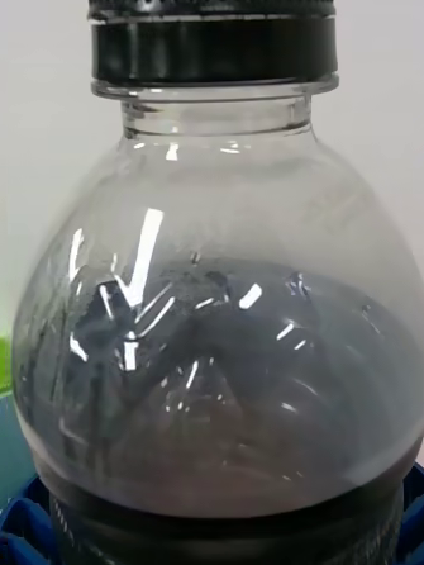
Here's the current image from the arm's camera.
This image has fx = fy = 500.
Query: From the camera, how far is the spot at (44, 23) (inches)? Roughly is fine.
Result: 14 in
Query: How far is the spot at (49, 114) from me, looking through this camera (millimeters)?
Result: 403 mm
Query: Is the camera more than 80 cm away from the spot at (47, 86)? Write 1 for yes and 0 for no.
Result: 0
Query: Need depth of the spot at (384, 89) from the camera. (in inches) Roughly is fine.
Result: 11 in
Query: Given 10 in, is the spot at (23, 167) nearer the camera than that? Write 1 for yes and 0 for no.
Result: 0
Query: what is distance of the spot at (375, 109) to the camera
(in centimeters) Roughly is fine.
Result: 28 cm
